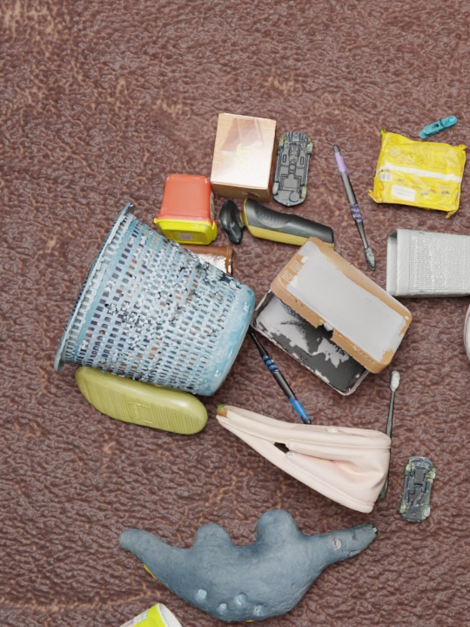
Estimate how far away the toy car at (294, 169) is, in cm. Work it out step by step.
Edge pixels: (297, 132), (286, 206)
Physical span across the line of sight ≈ 10.5 cm
Span in the image = sqrt((297 - 286)^2 + (206 - 132)^2) = 75 px
Focal length ≈ 800 px
Distance = focal length * physical span / span in the image = 800 * 10.5 / 75 = 112.0 cm
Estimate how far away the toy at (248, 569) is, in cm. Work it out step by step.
Edge pixels: (141, 562), (377, 530)
Physical span across the line of sight ≈ 32.2 cm
Span in the image = sqrt((377 - 141)^2 + (562 - 530)^2) = 238 px
Distance = focal length * physical span / span in the image = 800 * 32.2 / 238 = 108.2 cm
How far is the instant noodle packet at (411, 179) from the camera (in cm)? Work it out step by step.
Edge pixels: (376, 166), (461, 183)
Physical span across the line of sight ≈ 12.3 cm
Span in the image = sqrt((461 - 376)^2 + (183 - 166)^2) = 87 px
Distance = focal length * physical span / span in the image = 800 * 12.3 / 87 = 113.1 cm
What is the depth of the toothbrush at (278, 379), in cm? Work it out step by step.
Edge pixels: (248, 330), (309, 424)
Physical span across the line of sight ≈ 15.7 cm
Span in the image = sqrt((309 - 248)^2 + (424 - 330)^2) = 112 px
Distance = focal length * physical span / span in the image = 800 * 15.7 / 112 = 112.1 cm
